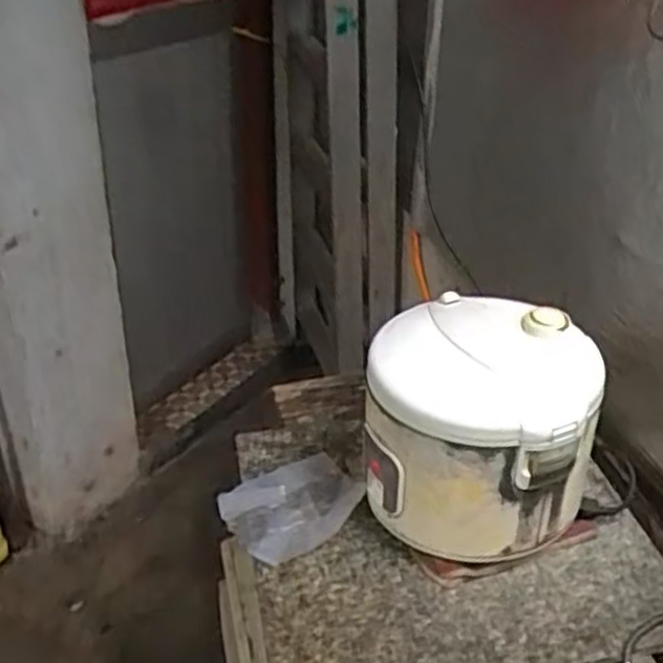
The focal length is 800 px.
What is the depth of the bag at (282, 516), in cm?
97.0
